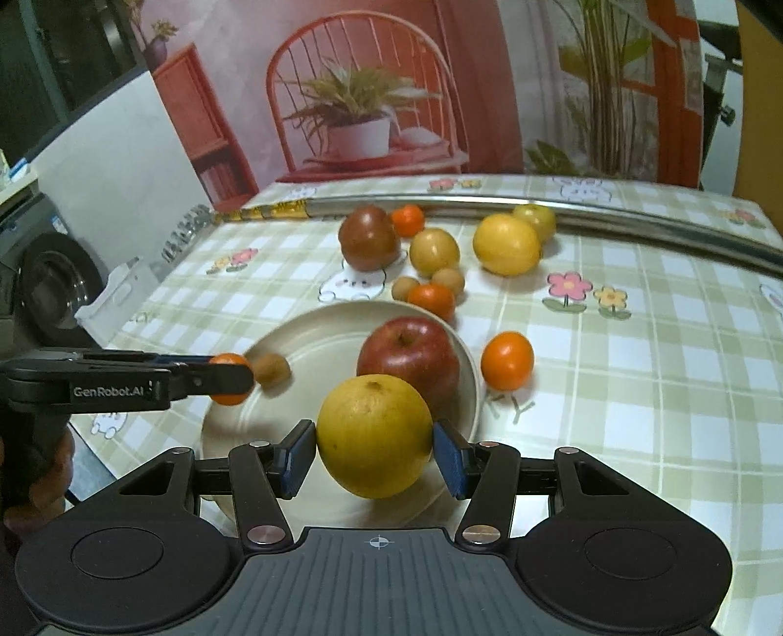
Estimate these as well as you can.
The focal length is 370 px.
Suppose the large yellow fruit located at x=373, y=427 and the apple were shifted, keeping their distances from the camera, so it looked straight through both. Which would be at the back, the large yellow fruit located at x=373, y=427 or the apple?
The apple.

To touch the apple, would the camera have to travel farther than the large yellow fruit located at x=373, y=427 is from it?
Yes.

